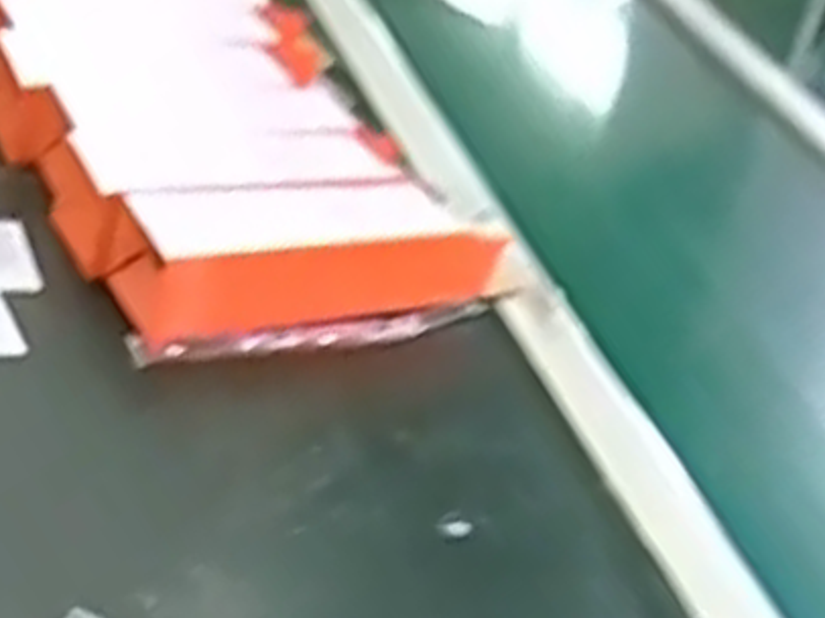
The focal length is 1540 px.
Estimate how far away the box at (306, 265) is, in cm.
84.1
